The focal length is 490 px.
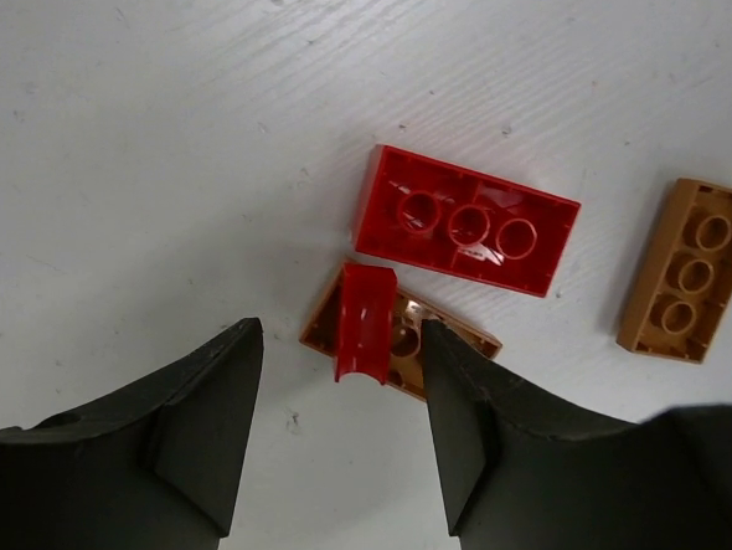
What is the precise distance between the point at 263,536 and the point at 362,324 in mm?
110

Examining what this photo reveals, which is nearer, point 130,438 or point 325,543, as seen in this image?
point 130,438

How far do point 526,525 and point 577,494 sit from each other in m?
0.015

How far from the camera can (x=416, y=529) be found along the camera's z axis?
20.3 cm

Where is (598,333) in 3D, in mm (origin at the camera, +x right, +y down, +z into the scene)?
(89, 22, 187)

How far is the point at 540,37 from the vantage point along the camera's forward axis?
6.06 inches

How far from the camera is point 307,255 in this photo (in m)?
0.164

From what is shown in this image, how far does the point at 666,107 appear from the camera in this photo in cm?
16.6

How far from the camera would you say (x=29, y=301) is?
0.156 metres

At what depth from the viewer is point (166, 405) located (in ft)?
0.268

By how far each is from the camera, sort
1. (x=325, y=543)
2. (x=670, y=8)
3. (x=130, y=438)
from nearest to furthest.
1. (x=130, y=438)
2. (x=670, y=8)
3. (x=325, y=543)

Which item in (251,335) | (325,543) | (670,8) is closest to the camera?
(251,335)

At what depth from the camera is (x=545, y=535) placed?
59mm

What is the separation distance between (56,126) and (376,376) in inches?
4.83

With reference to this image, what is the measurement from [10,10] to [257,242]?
0.308ft

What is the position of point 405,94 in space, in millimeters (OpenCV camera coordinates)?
(12, -57, 154)

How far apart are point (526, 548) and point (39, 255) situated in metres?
0.160

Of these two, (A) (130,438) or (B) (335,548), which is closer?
(A) (130,438)

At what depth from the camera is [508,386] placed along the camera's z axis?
90 millimetres

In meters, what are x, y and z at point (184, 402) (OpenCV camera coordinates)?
(-0.032, 0.022, 0.084)

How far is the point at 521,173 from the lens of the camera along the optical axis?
16.6 centimetres

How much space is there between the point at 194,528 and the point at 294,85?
12.1cm
